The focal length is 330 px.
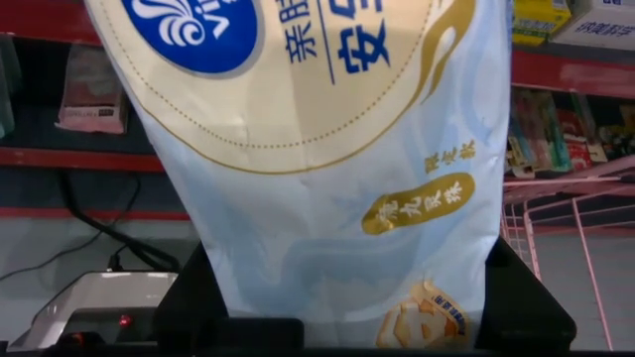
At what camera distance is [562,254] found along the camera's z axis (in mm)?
1321

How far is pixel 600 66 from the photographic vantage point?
37.9 centimetres

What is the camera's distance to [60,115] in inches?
25.77

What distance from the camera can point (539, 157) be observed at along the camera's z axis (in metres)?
0.794

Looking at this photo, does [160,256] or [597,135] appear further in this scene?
[160,256]

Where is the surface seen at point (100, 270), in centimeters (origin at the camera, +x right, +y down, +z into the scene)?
(-68.9, 28.6, 103.4)

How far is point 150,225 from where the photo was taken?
1.097 metres

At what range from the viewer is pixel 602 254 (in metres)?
1.343

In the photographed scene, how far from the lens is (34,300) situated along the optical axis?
39.24 inches

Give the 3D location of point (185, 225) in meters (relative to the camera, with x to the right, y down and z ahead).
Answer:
(-0.448, 0.154, 1.111)

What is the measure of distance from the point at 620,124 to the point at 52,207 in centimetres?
168.5

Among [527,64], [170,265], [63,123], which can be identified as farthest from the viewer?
[170,265]

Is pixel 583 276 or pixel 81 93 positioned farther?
pixel 583 276

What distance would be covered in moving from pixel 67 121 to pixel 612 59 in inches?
35.56

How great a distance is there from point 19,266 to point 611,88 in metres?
1.481

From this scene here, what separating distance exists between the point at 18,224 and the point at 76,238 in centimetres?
17.7

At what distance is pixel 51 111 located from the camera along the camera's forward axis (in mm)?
681

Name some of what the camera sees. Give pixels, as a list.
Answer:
- pink wire cart (566,228)
- bag (317,170)
